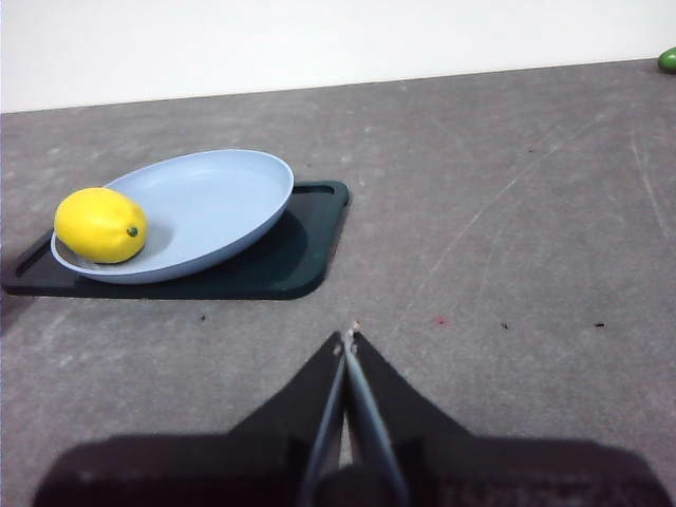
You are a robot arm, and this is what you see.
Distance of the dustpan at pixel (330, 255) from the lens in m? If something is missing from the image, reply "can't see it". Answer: can't see it
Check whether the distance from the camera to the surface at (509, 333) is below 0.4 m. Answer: yes
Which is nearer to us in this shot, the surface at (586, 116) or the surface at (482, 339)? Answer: surface at (482, 339)
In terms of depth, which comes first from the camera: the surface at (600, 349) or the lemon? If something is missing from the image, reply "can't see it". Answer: surface at (600, 349)
